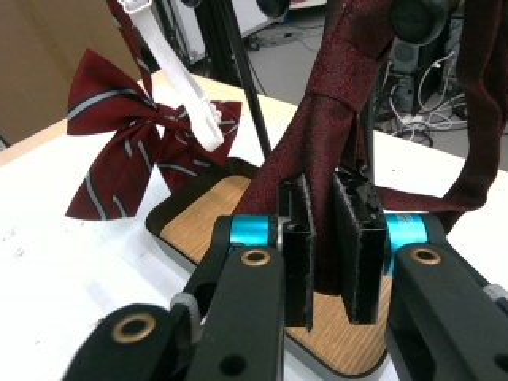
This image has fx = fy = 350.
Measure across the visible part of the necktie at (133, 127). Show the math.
True span ≈ 12.6 cm
Edge pixels: (69, 97), (211, 163)
Span in the image = √((211 - 69)² + (163 - 97)²) = 157 px
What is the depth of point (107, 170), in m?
0.253
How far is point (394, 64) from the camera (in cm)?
138.3
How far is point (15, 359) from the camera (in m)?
0.232
